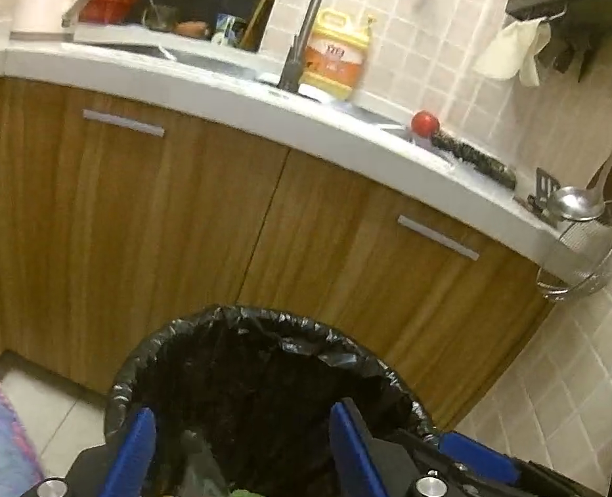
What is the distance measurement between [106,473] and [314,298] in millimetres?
576

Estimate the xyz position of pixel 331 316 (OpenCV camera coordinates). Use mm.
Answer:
(42, 110, 657)

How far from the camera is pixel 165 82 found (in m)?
0.507

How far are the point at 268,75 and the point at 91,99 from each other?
1.760 ft

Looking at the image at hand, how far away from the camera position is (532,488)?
0.169m

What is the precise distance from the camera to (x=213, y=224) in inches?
23.86

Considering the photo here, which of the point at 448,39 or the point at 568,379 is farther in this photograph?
the point at 448,39

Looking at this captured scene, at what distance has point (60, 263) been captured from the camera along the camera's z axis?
66.7cm

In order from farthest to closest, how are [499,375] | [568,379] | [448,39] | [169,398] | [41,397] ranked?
[448,39]
[41,397]
[499,375]
[568,379]
[169,398]

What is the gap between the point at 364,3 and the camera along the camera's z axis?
923 millimetres

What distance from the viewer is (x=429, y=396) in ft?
2.336

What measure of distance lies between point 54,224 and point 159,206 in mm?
225

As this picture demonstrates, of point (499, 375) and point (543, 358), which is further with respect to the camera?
point (499, 375)

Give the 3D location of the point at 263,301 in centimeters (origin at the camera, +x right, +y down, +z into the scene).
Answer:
(-6.9, 8.7, 65.7)

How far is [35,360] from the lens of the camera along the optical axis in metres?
0.814

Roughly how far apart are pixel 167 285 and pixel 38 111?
1.260ft

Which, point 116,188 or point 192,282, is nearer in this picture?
point 116,188

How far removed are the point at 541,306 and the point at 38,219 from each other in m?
0.908

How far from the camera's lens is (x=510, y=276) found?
58.9 cm

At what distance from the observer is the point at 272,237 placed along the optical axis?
1.987 feet

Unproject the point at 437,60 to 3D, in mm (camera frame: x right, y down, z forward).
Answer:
(365, -511, 968)

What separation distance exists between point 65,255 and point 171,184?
0.275m

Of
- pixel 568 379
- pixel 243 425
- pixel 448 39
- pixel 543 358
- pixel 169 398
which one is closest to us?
pixel 169 398
